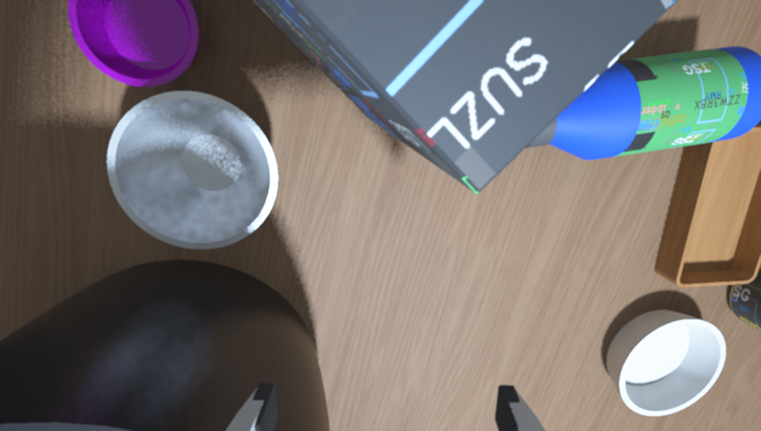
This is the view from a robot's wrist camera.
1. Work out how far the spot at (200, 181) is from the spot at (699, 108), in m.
Approximately 0.28 m.
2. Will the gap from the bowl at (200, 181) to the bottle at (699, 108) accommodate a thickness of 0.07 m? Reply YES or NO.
YES.
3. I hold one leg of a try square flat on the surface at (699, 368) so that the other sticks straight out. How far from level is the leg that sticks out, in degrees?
Approximately 15 degrees.
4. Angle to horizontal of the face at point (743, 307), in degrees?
Approximately 89 degrees.
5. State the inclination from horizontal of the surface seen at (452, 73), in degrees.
Approximately 0 degrees.
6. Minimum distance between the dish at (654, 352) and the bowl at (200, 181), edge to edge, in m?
Approximately 0.28 m.
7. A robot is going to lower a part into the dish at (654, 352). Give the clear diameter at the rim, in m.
Approximately 0.08 m.
